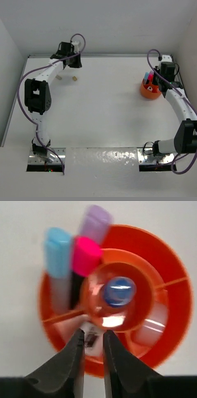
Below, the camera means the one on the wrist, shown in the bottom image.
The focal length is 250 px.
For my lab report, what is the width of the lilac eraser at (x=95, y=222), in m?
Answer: 0.023
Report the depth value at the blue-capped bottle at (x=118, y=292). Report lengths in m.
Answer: 0.172
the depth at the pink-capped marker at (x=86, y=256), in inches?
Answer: 8.5
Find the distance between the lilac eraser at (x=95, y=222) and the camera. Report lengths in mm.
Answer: 208
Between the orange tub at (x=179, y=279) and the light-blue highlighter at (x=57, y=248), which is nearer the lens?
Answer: light-blue highlighter
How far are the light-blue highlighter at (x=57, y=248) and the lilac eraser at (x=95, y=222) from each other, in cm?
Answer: 3.9
